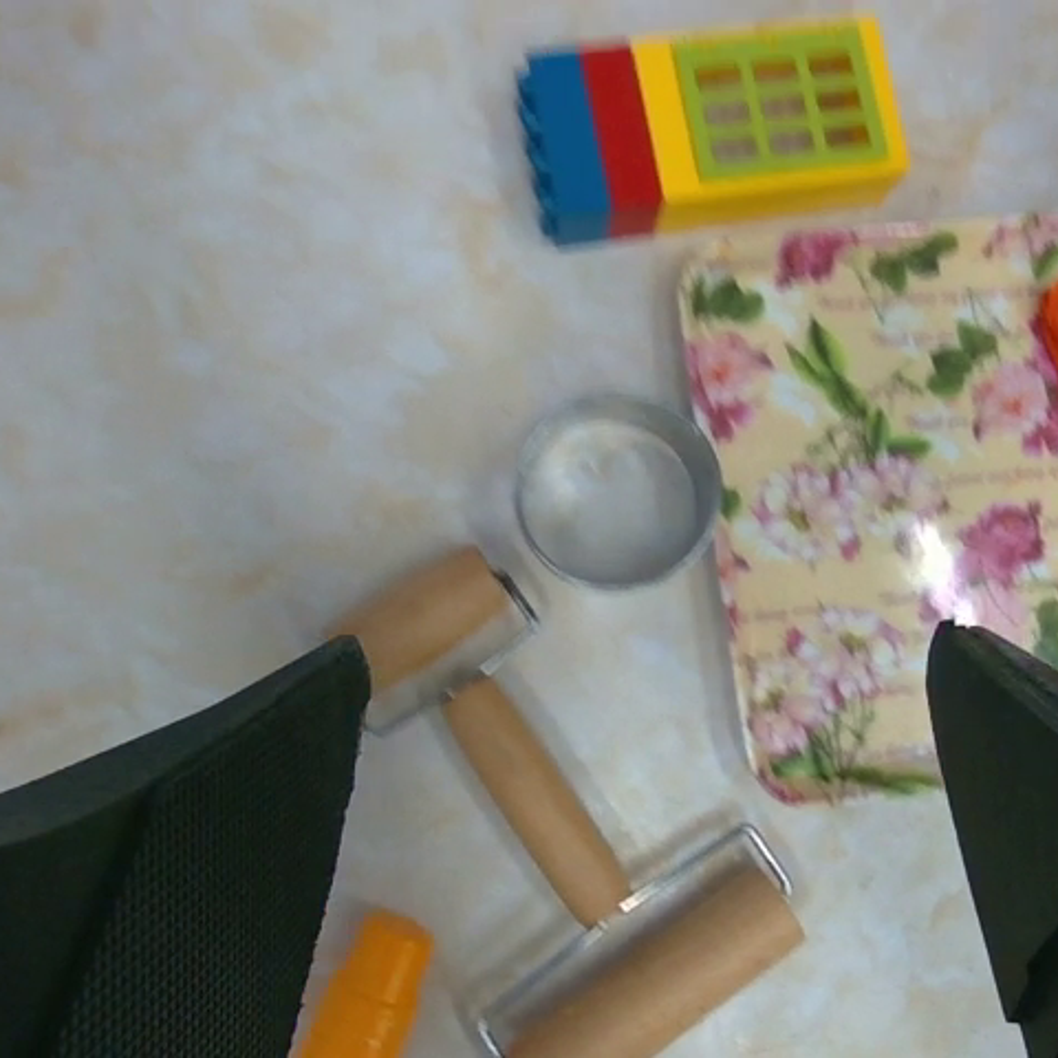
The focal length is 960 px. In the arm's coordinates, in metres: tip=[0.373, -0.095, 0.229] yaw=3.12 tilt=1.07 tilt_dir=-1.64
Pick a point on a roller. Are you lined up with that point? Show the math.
Roller: pixel (688, 935)
Spot straight below the gripper: (606, 689)
Error right in the image ≈ 0.029 m
Error up in the image ≈ -0.082 m
Image right, in the arm's axes = (cos(yaw), sin(yaw)) = (cos(3.12), sin(3.12)) = (-1.000, 0.022)
Image up, in the arm's axes = (-sin(yaw), cos(yaw)) = (-0.022, -1.000)
Move = error right * image right + error up * image up = 0.029 * (-1.000, 0.022) + (-0.082) * (-0.022, -1.000) = (-0.027, 0.083) m
Target = tip + move = (0.373, -0.095) + (-0.027, 0.083) = (0.346, -0.012) m
Distance to move = sqrt((-0.027)^2 + 0.083^2) = 0.087 m
Lined up (within 0.02 m)? 0.087 >= 0.02, so no
